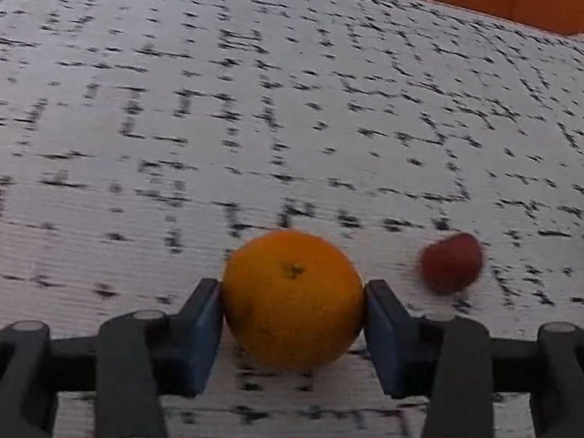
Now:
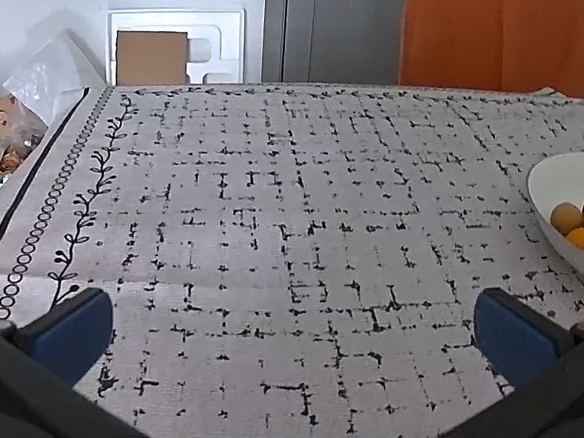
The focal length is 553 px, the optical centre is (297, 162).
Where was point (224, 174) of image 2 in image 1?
[139, 91]
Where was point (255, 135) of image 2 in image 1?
[202, 30]
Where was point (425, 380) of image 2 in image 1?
out of view
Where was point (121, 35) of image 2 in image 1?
out of view
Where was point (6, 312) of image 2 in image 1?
out of view
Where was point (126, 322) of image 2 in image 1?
out of view
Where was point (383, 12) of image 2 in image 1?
out of view
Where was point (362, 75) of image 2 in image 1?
out of view
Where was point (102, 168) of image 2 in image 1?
out of view
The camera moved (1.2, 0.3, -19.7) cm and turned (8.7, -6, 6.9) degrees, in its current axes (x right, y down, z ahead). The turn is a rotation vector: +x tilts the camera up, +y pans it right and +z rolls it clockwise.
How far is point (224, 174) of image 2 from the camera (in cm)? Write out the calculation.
Same point in image 1: (139, 91)
Lens distortion: too large to triangulate
Depth ≈ 46.4 cm
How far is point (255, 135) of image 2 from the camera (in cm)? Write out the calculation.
Same point in image 1: (202, 30)
Lens distortion: small
Corrected for the turn = (202, 30) rotated by (-8.7, 6, -6.9) degrees = (253, 126)
Parallax in y = 126 − 135 = -9 px, too small to triangulate
Depth ≈ 53.6 cm
